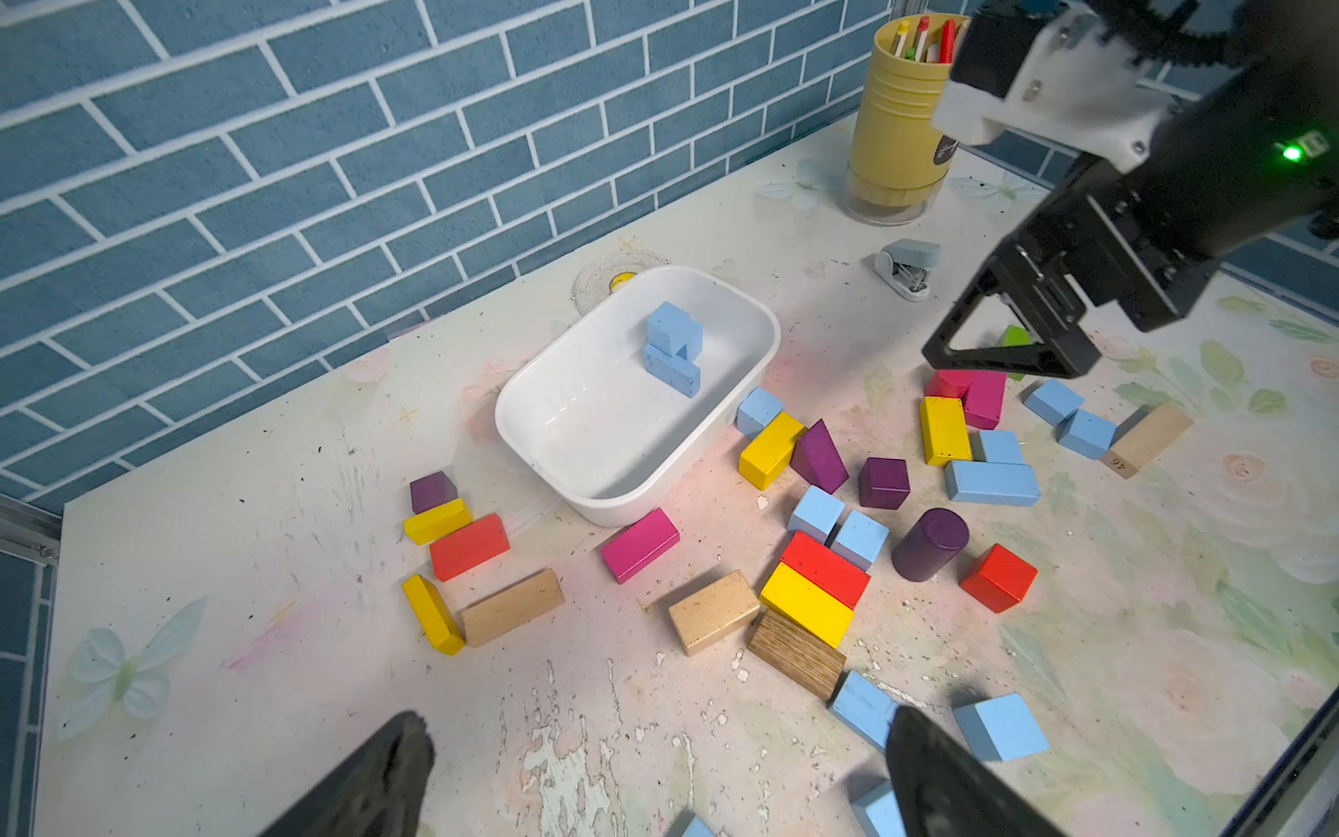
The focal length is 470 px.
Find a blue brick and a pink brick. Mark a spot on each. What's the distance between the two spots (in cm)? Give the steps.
Blue brick: pixel (169, 106), depth ≈ 34.9 cm
Pink brick: pixel (648, 538), depth ≈ 37.3 cm
Offset across the image ≈ 47.0 cm
Depth offset = 37.3 − 34.9 = 2.4 cm
Distance = √(offset across the image² + depth offset²) = √(47.0² + 2.4²) = 47.1 cm
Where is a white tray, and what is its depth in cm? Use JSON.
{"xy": [607, 431], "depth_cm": 44.2}
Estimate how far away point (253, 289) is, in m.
0.45
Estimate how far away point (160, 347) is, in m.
0.44
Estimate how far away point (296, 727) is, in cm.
34.0
